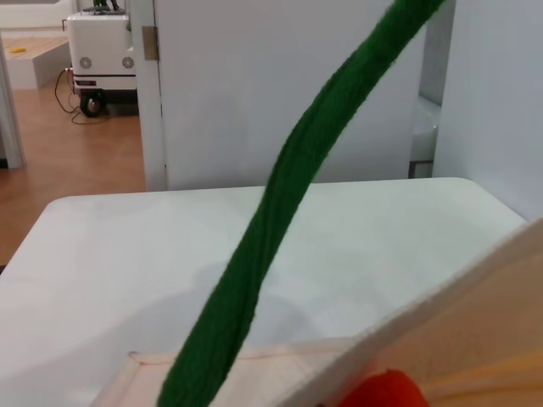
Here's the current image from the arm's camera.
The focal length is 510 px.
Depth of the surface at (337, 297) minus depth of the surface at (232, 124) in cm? Approximately -21.0 cm.
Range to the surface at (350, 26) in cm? Approximately 60.7 cm.
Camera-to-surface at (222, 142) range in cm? Approximately 64.4 cm.
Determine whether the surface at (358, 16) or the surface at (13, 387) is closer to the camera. The surface at (13, 387).
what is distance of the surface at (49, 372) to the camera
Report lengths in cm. Approximately 35.1 cm.
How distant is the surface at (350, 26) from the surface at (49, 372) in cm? Approximately 47.7 cm.
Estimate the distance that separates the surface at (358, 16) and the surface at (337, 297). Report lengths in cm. Approximately 34.7 cm.
